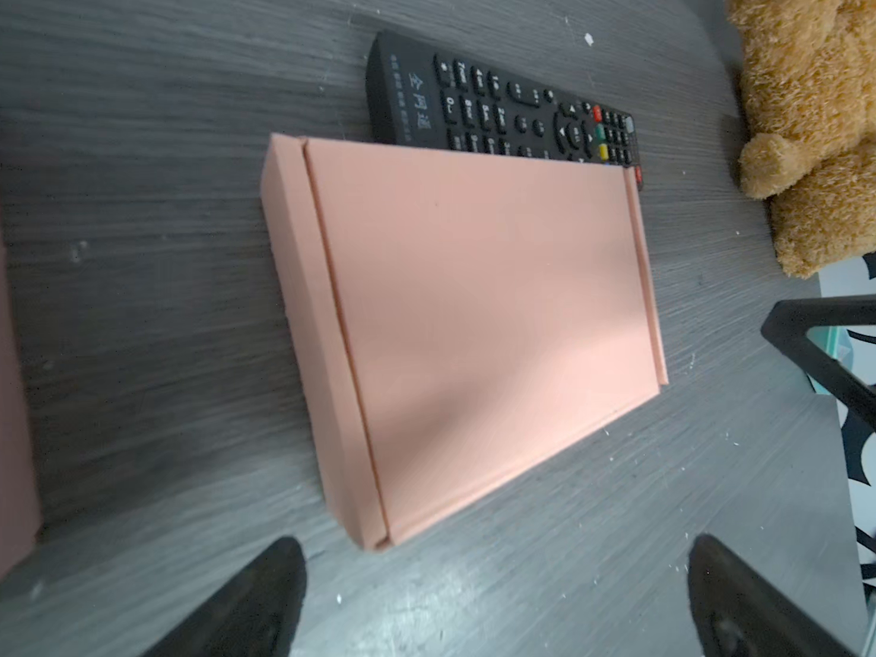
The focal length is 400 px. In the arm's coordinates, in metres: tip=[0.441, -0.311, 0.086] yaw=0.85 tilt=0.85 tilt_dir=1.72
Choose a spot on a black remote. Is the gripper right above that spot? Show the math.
Black remote: pixel (500, 99)
Spot straight below the gripper: (433, 535)
Offset right in the picture ≈ 0.037 m
Offset up in the picture ≈ 0.156 m
Picture right, in the arm's axes = (cos(yaw), sin(yaw)) = (cos(0.85), sin(0.85)) = (0.660, 0.751)
Picture up, in the arm's axes = (-sin(yaw), cos(yaw)) = (-0.751, 0.660)
Move = offset right · picture right + offset up · picture up = 0.037 · (0.660, 0.751) + 0.156 · (-0.751, 0.660) = (-0.093, 0.131) m
New position = tip + move = (0.441, -0.311) + (-0.093, 0.131) = (0.348, -0.180) m
Distance to move = √((-0.093)² + 0.131²) = 0.161 m
Lined up (within 0.02 m)? 0.161 ≥ 0.02, so no
